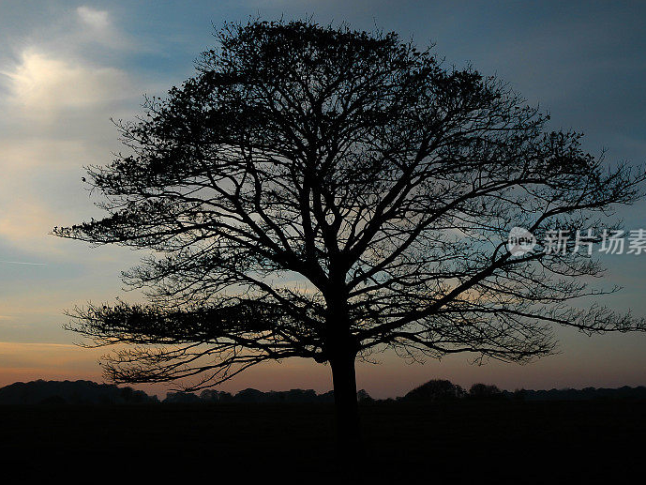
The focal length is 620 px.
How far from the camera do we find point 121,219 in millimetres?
13869

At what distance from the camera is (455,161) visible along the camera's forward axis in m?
13.9

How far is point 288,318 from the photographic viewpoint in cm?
1364

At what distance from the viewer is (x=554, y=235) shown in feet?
44.3

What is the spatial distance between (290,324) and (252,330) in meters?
0.83

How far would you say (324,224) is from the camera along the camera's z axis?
1399cm

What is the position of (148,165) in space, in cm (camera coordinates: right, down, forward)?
(-377, -166, 1361)

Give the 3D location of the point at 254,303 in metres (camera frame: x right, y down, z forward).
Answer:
(-1.45, 1.30, 13.32)

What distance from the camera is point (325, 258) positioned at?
43.6 feet

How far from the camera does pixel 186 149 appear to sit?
13.3 metres

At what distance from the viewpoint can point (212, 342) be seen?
13754mm

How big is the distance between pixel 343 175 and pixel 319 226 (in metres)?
1.43

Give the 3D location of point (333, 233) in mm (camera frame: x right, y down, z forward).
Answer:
(236, -214, 14225)

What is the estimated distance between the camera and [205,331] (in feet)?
43.9

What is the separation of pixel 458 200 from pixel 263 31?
18.8ft

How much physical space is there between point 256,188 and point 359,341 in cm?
418

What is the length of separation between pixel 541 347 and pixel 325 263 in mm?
5339

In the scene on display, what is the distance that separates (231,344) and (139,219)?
3.44 meters
